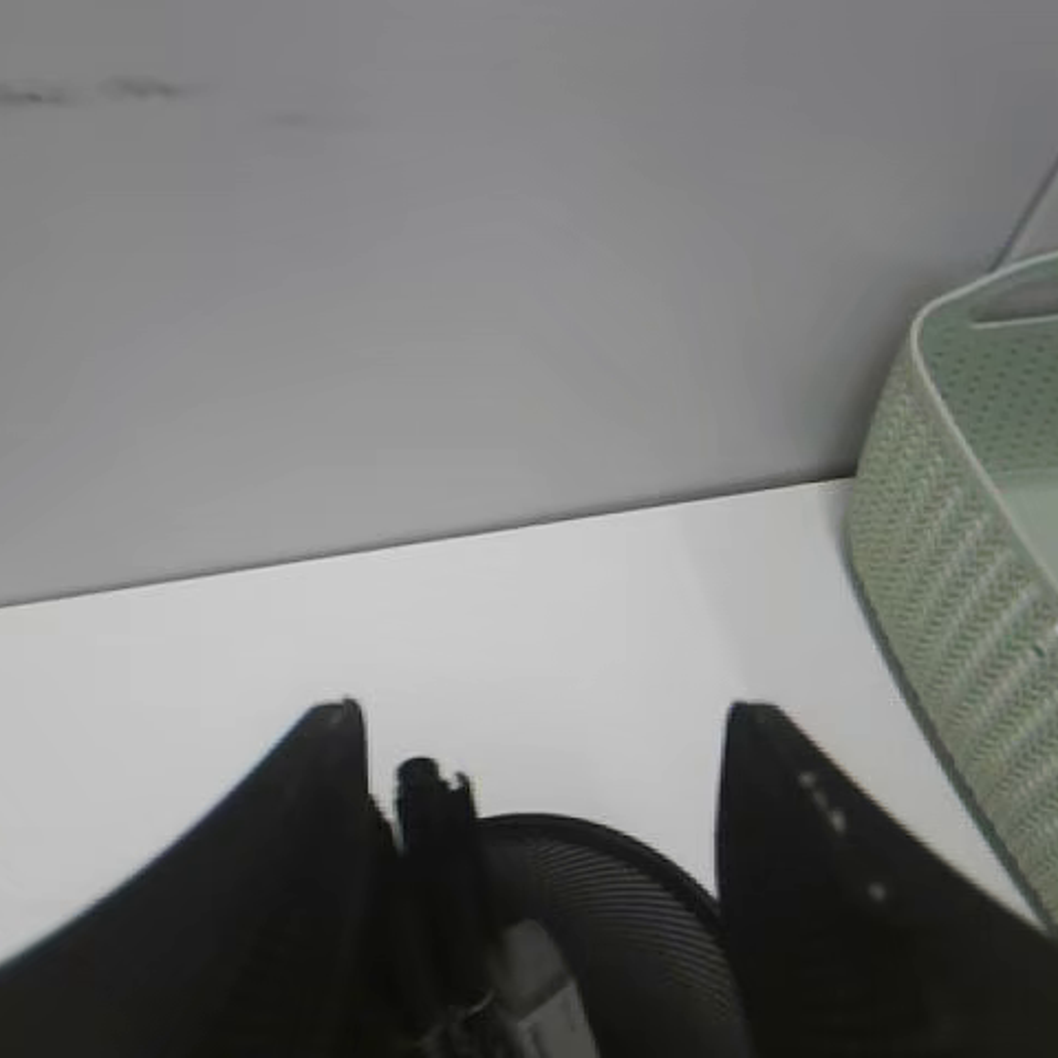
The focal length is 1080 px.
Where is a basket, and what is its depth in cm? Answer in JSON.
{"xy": [1043, 441], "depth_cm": 39.3}
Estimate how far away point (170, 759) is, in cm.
29.3
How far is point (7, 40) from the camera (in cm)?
19.5
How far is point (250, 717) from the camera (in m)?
0.30
